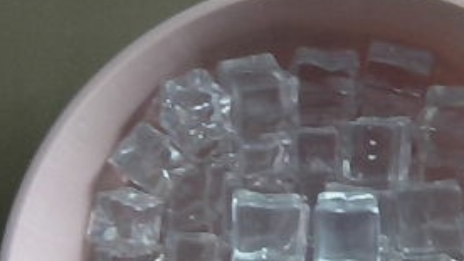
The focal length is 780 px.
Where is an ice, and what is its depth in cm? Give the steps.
Pixel: (347, 216)
Edge pixels: (313, 231), (379, 231)
Apparent span = 379 − 313 = 66 px
Actual span ≈ 2.3 cm
Distance from the camera = focal length × actual span / apparent span = 780 × 2.3 / 66 = 27.2 cm
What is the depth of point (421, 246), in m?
0.27
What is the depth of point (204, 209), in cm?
27.3
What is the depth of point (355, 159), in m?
0.27
